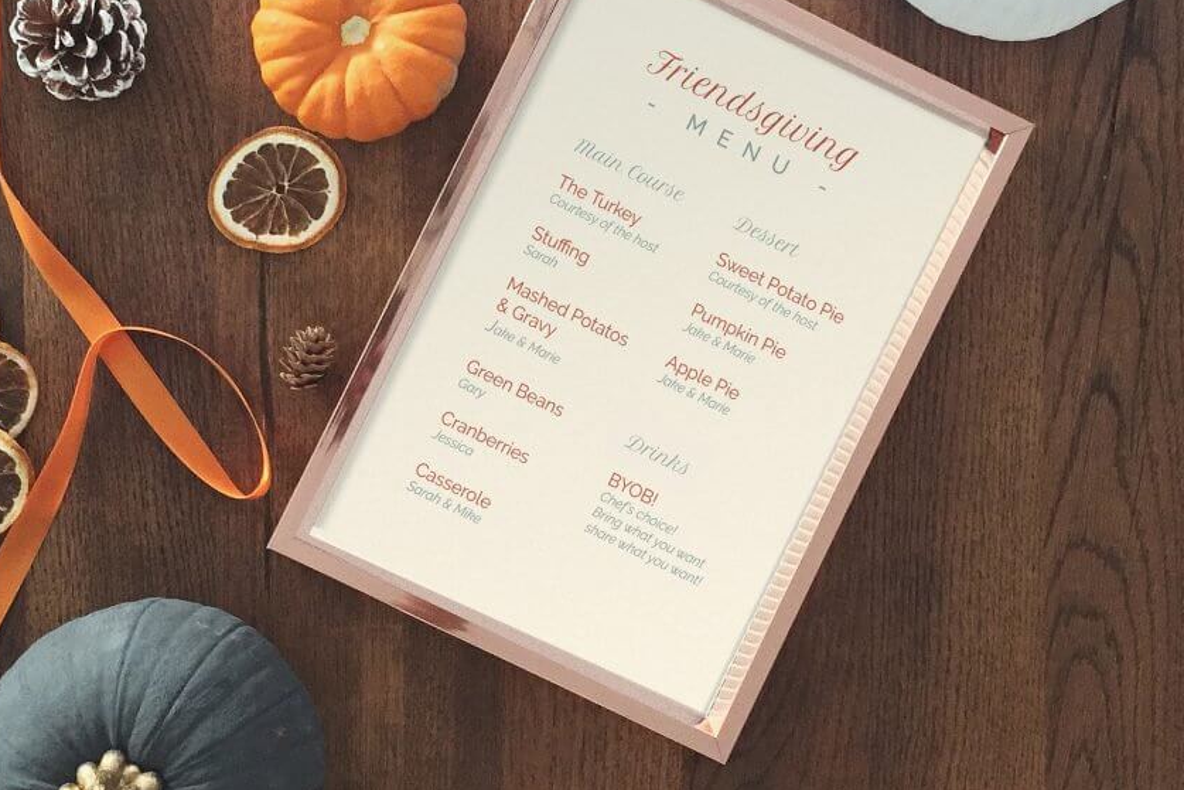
Prompt: Let me check the distance from the rose gold metal frame at [857, 432] to the point at [686, 27].
Response: 150 mm

Prompt: Estimate the real-world distance between the pine cone at [79, 36] and the dried orange slice at [277, 191].
Response: 86 mm

Prompt: Distance of the rose gold metal frame at [857, 432] from the lens?
Response: 532 mm

Prompt: Distance of the orange pumpkin at [358, 33] from the lens?
Response: 524 mm

Prompt: What is the direct line distance between the menu card at [649, 331] and the orange pumpkin at [358, 33]?
Response: 142 mm

Prompt: Report the depth value at the menu card at [649, 331].
Response: 534 mm

Prompt: how far away is the pine cone at [79, 36] from the camera in this shot
Response: 536 mm

